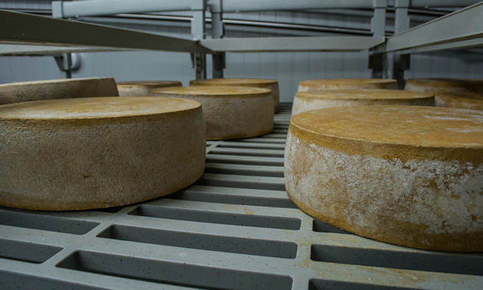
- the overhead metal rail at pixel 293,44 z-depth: 2.153 m
